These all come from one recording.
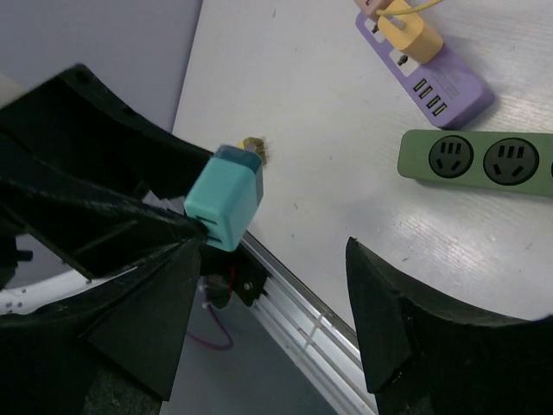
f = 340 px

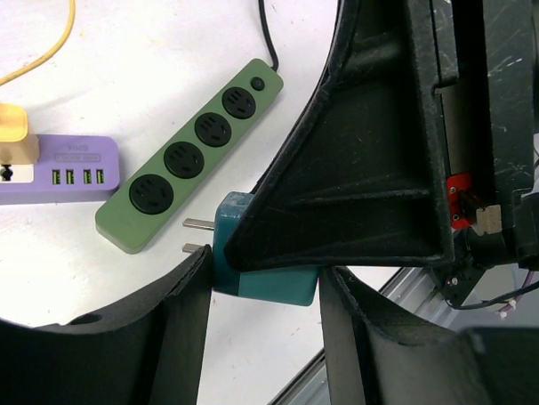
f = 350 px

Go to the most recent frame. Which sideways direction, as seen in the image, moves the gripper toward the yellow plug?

left

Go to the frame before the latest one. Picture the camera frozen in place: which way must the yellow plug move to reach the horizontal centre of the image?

left

